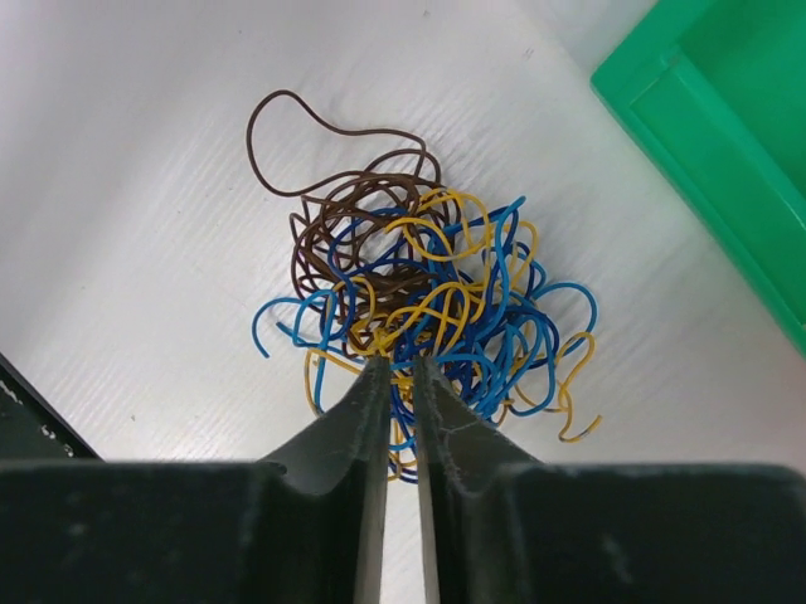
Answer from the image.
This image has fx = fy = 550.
Q: fingertips to the green bin seen at (773, 95) under 30cm? Yes or no?
A: yes
